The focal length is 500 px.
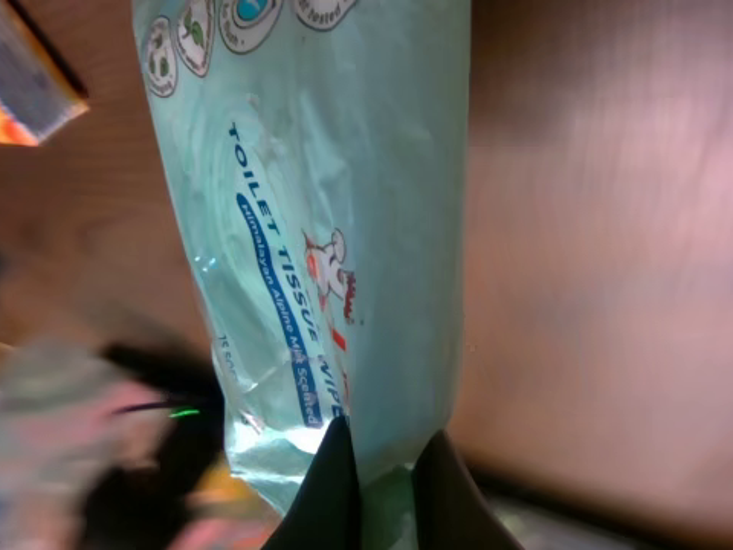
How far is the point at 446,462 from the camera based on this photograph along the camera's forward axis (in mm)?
73

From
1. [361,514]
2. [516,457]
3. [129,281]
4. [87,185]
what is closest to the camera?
[361,514]

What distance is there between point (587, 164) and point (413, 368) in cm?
7.2

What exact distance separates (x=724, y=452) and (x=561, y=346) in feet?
0.261

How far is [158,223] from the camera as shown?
255 mm

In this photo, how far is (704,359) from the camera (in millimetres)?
149

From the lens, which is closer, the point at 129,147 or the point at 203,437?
the point at 129,147

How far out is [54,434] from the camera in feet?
2.923

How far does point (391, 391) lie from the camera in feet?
0.247

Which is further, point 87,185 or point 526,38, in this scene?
point 87,185

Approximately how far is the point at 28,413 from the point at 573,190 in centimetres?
101.0

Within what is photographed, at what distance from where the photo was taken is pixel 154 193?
0.226 metres

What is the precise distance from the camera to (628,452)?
224 millimetres

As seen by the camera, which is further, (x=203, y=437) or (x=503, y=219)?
(x=203, y=437)

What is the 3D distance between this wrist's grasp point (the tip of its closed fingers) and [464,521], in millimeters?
38

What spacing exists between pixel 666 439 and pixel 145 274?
0.307m

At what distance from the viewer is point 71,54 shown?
17.1cm

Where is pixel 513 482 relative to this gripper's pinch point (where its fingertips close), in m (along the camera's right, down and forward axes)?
(0.099, 0.107, 0.241)

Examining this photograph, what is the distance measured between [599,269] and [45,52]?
197mm

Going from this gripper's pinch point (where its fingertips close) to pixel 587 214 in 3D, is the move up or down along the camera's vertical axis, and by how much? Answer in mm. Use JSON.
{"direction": "up", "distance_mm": 50}

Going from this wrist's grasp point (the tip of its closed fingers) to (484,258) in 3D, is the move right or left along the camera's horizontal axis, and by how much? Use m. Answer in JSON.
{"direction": "right", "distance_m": 0.037}

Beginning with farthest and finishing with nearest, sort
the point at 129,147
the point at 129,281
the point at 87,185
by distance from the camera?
1. the point at 129,281
2. the point at 87,185
3. the point at 129,147

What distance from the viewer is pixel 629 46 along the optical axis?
3.54 inches

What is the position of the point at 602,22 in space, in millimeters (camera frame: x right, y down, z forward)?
(43, -46, 89)

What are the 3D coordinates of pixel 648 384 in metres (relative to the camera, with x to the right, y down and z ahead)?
(0.100, 0.039, 0.174)

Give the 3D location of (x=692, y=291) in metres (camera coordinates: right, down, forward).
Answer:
(0.087, 0.004, 0.130)

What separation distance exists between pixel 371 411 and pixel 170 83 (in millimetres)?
90
